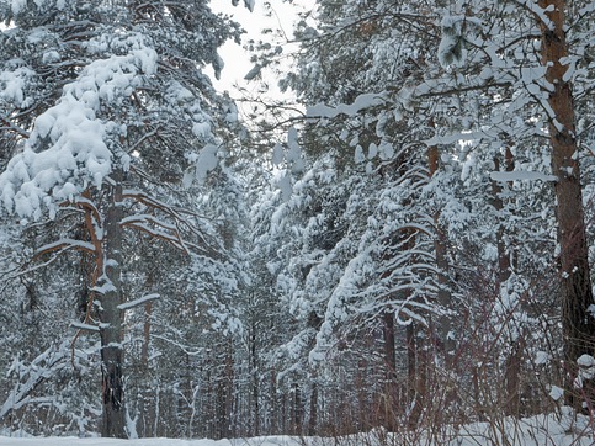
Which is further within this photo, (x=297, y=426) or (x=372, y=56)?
(x=372, y=56)

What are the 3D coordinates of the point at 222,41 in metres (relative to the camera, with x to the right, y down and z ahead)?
(-1.42, -3.43, 11.12)

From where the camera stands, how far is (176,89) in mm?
9808

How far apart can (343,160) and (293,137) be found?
2.80 m

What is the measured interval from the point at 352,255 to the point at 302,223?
372 cm

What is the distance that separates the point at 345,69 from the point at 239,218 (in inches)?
141

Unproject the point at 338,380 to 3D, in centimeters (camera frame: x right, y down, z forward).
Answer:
(75, 291, 1082)

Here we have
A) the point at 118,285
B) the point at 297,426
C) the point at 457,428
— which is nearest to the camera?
the point at 457,428

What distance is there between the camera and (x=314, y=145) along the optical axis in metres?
4.85

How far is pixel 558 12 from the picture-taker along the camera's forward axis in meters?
4.59

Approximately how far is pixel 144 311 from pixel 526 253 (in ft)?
58.7

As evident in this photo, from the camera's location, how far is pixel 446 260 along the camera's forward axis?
36.5ft

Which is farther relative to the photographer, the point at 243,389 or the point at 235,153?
the point at 243,389

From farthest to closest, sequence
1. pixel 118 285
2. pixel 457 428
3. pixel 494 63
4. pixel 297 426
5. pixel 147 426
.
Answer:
pixel 147 426 > pixel 118 285 > pixel 297 426 > pixel 494 63 > pixel 457 428

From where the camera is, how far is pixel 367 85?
11004 mm

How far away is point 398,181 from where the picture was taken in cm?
1098

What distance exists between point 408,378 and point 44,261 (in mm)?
8448

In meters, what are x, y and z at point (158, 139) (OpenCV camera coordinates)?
(-2.60, -1.55, 10.97)

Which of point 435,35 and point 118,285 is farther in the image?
point 118,285

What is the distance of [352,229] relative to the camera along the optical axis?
12.7 m

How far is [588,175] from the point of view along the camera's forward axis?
10543mm

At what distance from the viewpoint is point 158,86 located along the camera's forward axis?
9957 mm

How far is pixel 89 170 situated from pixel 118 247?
8.03 ft
